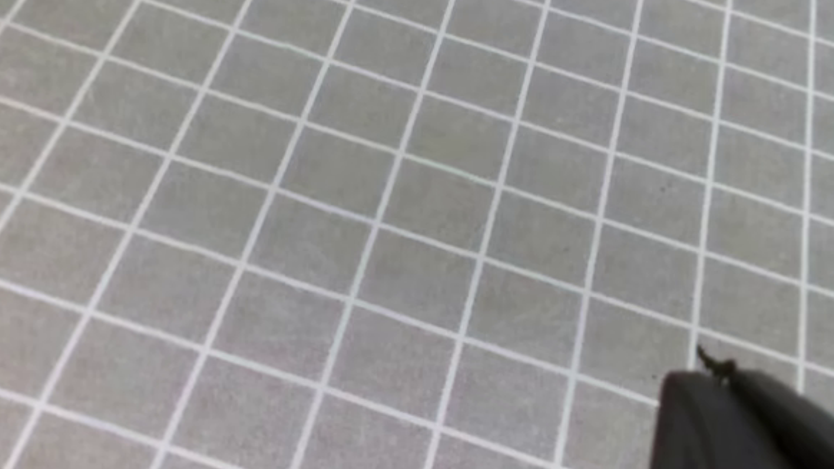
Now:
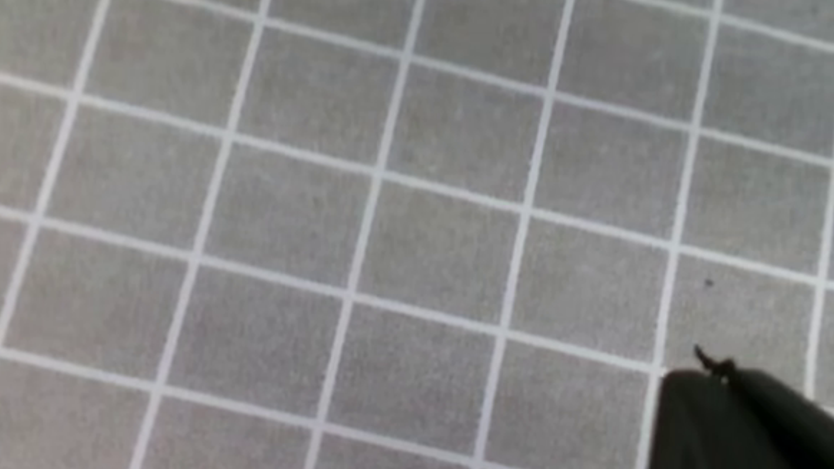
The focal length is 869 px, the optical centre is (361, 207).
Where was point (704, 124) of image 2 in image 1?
[566, 463]
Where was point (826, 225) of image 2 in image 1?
out of view
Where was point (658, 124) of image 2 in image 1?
[528, 460]
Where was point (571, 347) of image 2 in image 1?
out of view
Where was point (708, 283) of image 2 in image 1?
out of view
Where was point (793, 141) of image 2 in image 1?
out of view
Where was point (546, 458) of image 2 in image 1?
out of view
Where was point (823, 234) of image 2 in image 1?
out of view
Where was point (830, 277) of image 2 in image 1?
out of view
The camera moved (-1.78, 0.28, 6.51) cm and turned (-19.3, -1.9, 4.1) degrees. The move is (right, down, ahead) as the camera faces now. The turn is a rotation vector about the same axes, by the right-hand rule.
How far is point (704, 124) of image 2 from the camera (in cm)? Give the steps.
In image 1: (566, 463)
Lens distortion: small
Corrected for the turn = (566, 463) rotated by (19.3, 1.9, -4.1) degrees = (596, 149)
Shift in x = 596 − 704 = -108 px
Pixels from centre = 596 − 361 = 235 px
Depth = (focal length × move right − pixels from centre × move ahead) ÷ shift = (869 × (-1.78) − 235 × 6.51) ÷ (-108) = (-1546.82 − 1529.85) ÷ (-108) = -3076.67 ÷ (-108) = 28.5 cm
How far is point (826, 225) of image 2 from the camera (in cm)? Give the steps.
In image 1: out of view, so can't triangulate
Depth ≈ 28.5 cm
